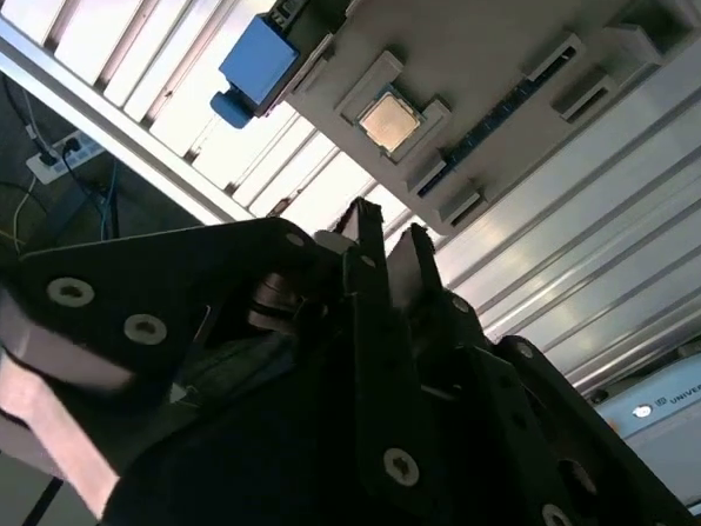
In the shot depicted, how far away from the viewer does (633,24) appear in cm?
29.0

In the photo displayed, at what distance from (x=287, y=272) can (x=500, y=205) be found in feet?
0.997

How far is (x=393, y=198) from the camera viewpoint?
37.9cm

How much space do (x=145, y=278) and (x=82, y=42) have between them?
0.334m

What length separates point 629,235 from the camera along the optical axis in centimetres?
38.4

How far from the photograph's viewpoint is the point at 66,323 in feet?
0.228

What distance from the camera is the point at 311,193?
1.254 feet

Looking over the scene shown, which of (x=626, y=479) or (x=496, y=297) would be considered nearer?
(x=626, y=479)

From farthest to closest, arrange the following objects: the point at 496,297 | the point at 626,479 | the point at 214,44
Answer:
the point at 496,297
the point at 214,44
the point at 626,479

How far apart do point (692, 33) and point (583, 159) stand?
0.103 m

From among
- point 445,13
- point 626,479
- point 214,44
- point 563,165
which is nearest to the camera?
point 626,479

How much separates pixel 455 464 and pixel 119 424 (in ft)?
0.184

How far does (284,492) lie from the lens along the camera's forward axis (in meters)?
0.064

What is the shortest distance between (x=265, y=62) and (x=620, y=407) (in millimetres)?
437

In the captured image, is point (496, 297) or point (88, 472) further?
point (496, 297)

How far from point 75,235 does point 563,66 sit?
4.591 ft

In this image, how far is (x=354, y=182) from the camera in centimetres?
37.5

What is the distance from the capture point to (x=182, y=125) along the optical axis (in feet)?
1.176

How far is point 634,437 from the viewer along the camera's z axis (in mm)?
448

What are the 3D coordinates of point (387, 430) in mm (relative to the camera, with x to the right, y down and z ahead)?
(6, 26, 73)

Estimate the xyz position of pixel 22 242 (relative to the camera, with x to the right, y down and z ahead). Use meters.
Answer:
(-0.984, -0.060, 1.391)

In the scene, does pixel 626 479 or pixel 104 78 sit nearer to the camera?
pixel 626 479

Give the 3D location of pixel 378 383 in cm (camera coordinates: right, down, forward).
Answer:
(0.5, 2.1, 8.1)
